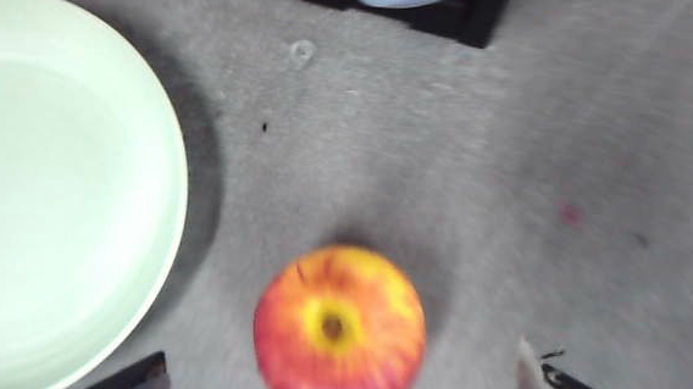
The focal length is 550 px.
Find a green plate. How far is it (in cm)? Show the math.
Location: (67, 156)
Edges: (67, 3), (67, 384)
Apparent size = 384 - 3 = 381 px
Physical size ~ 17.8 cm
Distance from the camera = focal length * physical size / apparent size = 550 * 17.8 / 381 = 25.7 cm
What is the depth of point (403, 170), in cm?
27.7
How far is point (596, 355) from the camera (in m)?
0.267
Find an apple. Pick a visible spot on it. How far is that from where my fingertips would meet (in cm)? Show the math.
Where the fingertips would meet: pixel (347, 367), depth ~ 13.4 cm
Apple: pixel (339, 318), depth ~ 20.7 cm
Forward = object depth - fingertip depth = 20.7 - 13.4 = 7.3 cm
Right of the fingertips ~ -0.3 cm
Down from the fingertips ~ -0.4 cm
Total distance = sqrt(forward**2 + right**2 + down**2) = sqrt(7.3**2 + (-0.3)**2 + (-0.4)**2) = 7.3 cm
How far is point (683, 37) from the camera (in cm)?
28.9
